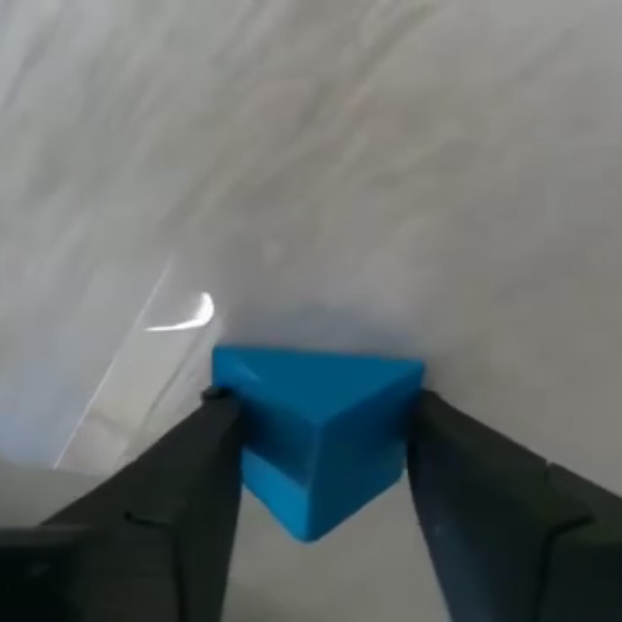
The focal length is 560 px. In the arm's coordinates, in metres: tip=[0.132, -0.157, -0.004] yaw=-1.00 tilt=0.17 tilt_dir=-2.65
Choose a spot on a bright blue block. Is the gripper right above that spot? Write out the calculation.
Bright blue block: at (329, 403)
Where the gripper would land: (326, 413)
Offset right in the image ≈ 0.000 m
Offset up in the image ≈ 0.011 m
Image right, in the arm's axes = (cos(yaw), sin(yaw)) = (cos(-1.00), sin(-1.00)) = (0.540, -0.841)
Image up, in the arm's axes = (-sin(yaw), cos(yaw)) = (0.841, 0.540)
Move = offset right × image right + offset up × image up = 0.000 × (0.540, -0.841) + 0.011 × (0.841, 0.540) = (0.009, 0.006) m
Target = tip + move = (0.132, -0.157) + (0.009, 0.006) = (0.141, -0.151) m
Distance to move = √(0.009² + 0.006²) = 0.011 m
Lined up (within 0.02 m)? 0.011 < 0.02, so yes
